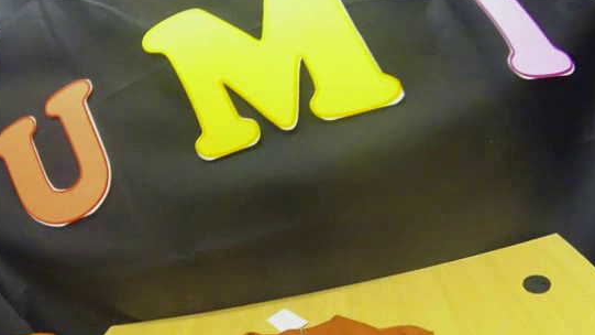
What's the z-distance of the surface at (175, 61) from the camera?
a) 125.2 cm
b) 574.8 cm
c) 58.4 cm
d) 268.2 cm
c)
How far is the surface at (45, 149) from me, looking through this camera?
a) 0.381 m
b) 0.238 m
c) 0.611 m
c)
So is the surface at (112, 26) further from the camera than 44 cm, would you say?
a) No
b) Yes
b)
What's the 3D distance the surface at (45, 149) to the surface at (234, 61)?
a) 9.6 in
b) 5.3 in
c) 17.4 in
c)
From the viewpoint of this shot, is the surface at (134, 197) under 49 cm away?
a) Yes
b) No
b)
